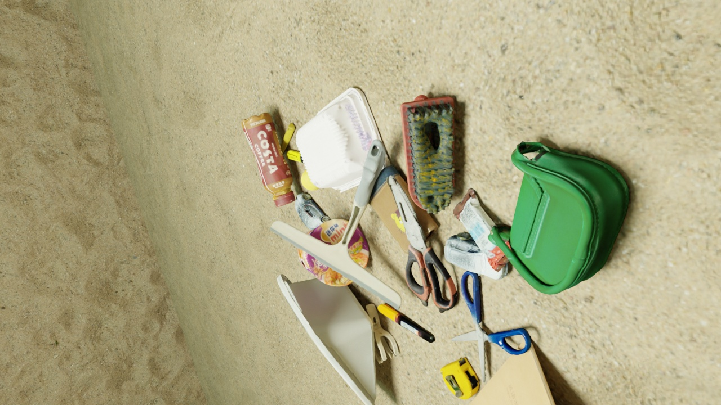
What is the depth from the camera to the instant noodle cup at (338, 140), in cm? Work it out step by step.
Edge pixels: (326, 104), (357, 185)
Physical span across the view ≈ 13.5 cm
Span in pixels = √((357 − 326)² + (185 − 104)²) = 87 px
Focal length ≈ 520 px
Distance from the camera = focal length × physical span / span in pixels = 520 × 13.5 / 87 = 80.7 cm
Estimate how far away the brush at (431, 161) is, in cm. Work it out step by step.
Edge pixels: (427, 98), (427, 212)
Physical span across the view ≈ 14.1 cm
Span in pixels = 212 − 98 = 114 px
Distance from the camera = focal length × physical span / span in pixels = 520 × 14.1 / 114 = 64.3 cm
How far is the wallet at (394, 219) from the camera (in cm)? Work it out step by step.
Edge pixels: (380, 172), (429, 236)
Physical span across the view ≈ 11.7 cm
Span in pixels = √((429 − 380)² + (236 − 172)²) = 81 px
Distance from the camera = focal length × physical span / span in pixels = 520 × 11.7 / 81 = 75.1 cm
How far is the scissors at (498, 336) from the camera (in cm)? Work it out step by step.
Edge pixels: (464, 272), (523, 353)
Physical span across the view ≈ 13.3 cm
Span in pixels = √((523 − 464)² + (353 − 272)²) = 100 px
Distance from the camera = focal length × physical span / span in pixels = 520 × 13.3 / 100 = 69.2 cm
